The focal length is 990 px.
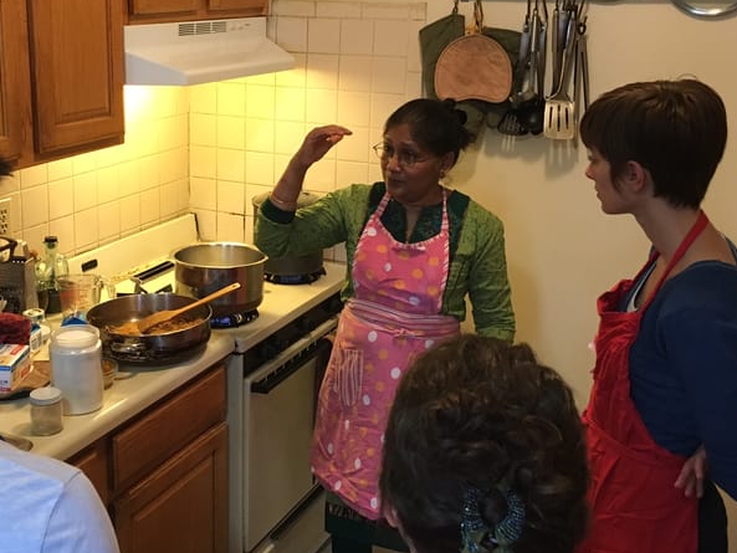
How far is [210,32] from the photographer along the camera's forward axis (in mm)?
2881

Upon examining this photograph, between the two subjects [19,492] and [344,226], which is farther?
[344,226]

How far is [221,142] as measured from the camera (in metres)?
3.36

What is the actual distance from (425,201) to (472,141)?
0.60m

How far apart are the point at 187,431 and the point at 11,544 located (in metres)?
1.51

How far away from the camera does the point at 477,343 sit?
1.12 metres

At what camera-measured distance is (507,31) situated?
2.90m

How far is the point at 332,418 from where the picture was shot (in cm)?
260

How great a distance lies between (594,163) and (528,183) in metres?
1.17

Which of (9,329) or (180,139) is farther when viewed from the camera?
(180,139)

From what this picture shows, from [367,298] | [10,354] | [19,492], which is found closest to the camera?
[19,492]

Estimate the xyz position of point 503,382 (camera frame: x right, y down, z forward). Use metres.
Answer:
(0.14, 0.11, 1.05)

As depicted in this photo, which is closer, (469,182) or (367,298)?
(367,298)

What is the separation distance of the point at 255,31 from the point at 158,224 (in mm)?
721

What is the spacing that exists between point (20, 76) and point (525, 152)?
1.52 meters

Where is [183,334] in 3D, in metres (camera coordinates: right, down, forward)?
(-0.45, 0.14, 2.40)

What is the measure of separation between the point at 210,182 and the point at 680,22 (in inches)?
62.6

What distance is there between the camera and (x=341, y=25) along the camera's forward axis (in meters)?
3.12

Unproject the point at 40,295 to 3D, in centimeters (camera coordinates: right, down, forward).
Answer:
(-89, 5, 263)

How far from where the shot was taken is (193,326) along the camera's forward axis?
244 cm

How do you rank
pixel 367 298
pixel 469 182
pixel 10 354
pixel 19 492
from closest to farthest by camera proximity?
pixel 19 492 < pixel 10 354 < pixel 367 298 < pixel 469 182

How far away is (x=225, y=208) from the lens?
11.2ft

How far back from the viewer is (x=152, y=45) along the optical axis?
102 inches
